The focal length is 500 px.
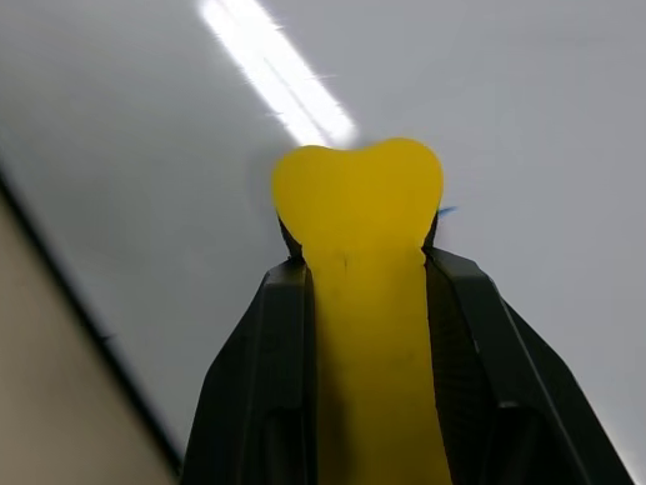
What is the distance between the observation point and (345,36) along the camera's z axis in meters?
0.12

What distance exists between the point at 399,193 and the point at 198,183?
4.9cm

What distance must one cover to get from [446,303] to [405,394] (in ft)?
0.06

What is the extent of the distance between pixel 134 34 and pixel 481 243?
99 mm

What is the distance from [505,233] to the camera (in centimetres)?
11.8

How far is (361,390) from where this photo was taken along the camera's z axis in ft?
0.29

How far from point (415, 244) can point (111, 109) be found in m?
0.08

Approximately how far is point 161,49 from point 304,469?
0.10m

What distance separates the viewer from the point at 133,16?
0.392 feet

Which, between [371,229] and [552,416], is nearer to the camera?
[552,416]

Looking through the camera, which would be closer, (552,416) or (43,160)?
(552,416)

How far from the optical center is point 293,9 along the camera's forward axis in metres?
0.12

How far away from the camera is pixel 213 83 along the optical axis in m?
0.12

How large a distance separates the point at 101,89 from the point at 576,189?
11.8 cm

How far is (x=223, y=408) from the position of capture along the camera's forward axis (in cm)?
6.3

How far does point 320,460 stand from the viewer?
86 millimetres

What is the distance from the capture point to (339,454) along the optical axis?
86 mm

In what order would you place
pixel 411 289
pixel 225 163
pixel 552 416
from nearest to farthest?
pixel 552 416
pixel 411 289
pixel 225 163

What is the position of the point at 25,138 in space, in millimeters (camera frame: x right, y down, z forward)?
(-70, -25, 113)

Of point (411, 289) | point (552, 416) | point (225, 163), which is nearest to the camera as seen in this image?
point (552, 416)

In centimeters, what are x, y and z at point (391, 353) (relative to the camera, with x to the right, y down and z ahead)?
(1.2, 2.0, 8.9)

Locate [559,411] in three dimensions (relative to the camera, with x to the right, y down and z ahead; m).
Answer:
(0.029, 0.021, 0.062)

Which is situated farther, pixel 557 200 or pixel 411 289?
pixel 557 200
